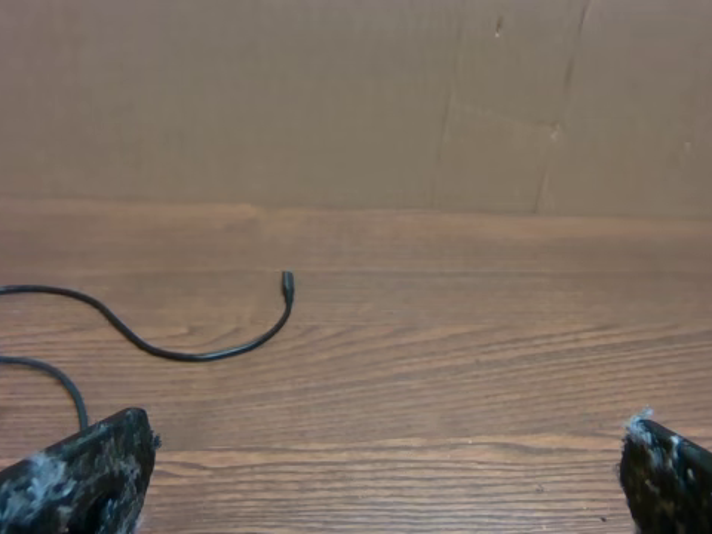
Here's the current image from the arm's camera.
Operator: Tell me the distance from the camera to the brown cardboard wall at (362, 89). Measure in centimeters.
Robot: 56.0
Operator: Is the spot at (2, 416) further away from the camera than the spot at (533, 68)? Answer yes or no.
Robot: No.
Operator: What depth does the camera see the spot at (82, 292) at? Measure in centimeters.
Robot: 42.3
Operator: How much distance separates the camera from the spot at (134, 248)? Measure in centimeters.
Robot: 50.2
